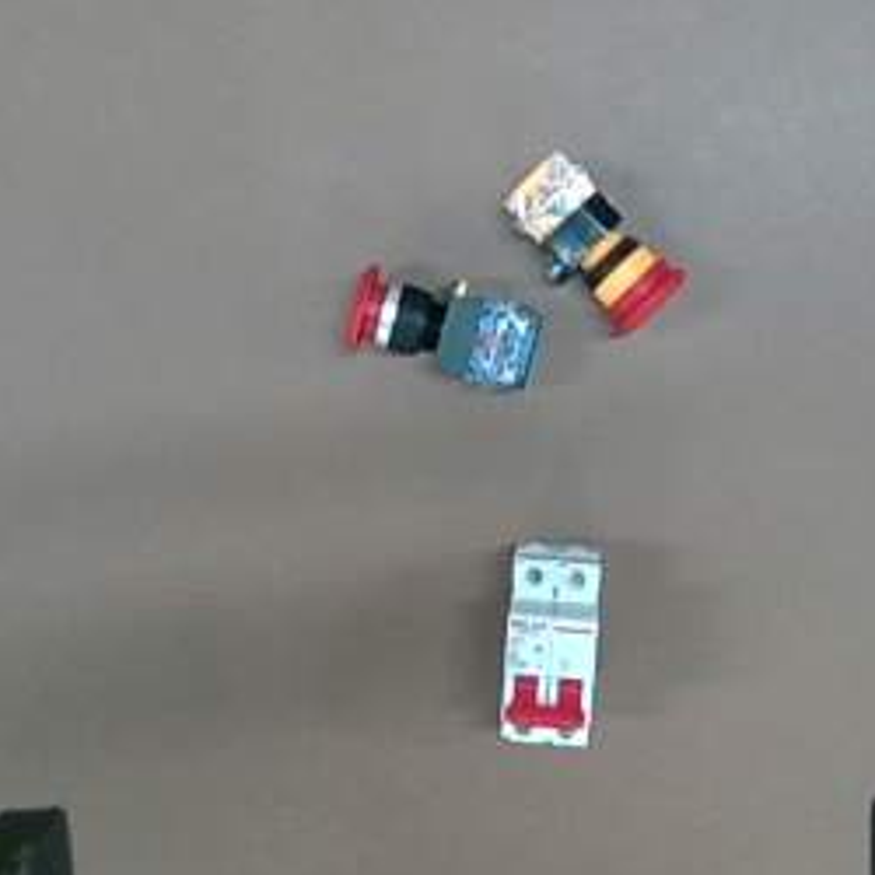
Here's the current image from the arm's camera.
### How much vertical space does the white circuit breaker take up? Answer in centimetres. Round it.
7

